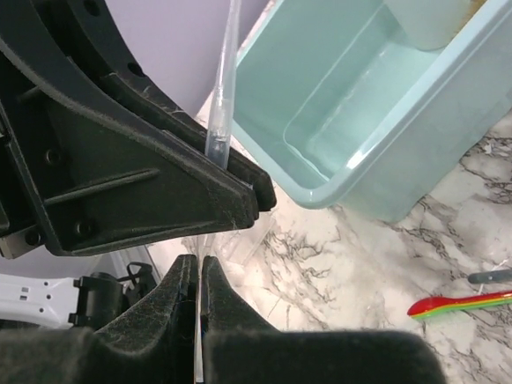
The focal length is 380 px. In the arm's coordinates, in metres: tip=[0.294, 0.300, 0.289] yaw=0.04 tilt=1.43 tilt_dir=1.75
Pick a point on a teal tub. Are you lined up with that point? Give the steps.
Teal tub: pixel (367, 110)
Going straight down, the gripper lands at: (440, 346)
Error right in the picture ≈ -0.004 m
Error up in the picture ≈ 0.260 m
Picture right, in the arm's axes = (cos(yaw), sin(yaw)) = (cos(0.04), sin(0.04)) = (0.999, 0.040)
Picture up, in the arm's axes = (-sin(yaw), cos(yaw)) = (-0.040, 0.999)
Move = error right × picture right + error up × picture up = -0.004 × (0.999, 0.040) + 0.260 × (-0.040, 0.999) = (-0.014, 0.260) m
Target = tip + move = (0.294, 0.300) + (-0.014, 0.260) = (0.280, 0.560) m
Length of the move = √((-0.014)² + 0.260²) = 0.260 m
Lined up (within 0.02 m)? 0.260 ≥ 0.02, so no
